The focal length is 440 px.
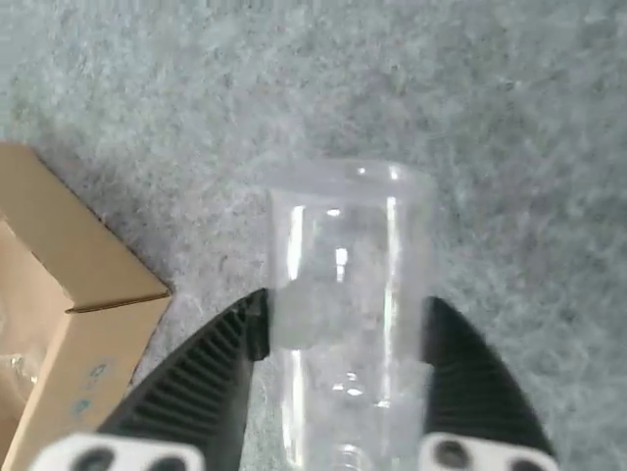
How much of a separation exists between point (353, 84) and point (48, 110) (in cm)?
20.7

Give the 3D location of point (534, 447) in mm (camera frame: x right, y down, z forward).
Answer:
(37, 37, 77)

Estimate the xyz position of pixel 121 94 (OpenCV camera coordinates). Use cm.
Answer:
(-11.0, -7.8, 24.3)

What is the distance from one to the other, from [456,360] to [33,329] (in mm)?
272

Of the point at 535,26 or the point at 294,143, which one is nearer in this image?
the point at 535,26

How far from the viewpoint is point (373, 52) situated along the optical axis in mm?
176

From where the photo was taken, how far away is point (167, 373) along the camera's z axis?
96 mm

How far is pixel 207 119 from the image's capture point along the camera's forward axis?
0.705 ft

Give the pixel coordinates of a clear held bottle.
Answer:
(343, 294)

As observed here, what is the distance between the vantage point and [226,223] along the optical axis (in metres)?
0.209

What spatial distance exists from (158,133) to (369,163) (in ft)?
0.396

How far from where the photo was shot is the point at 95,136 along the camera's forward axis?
253 mm

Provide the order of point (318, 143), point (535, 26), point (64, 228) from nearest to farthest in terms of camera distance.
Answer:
point (535, 26) → point (318, 143) → point (64, 228)

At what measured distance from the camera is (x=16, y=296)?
0.929ft

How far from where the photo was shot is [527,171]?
0.488 ft

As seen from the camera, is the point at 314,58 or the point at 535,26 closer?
the point at 535,26

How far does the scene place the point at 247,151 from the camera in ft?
0.668

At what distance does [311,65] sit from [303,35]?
0.014 metres
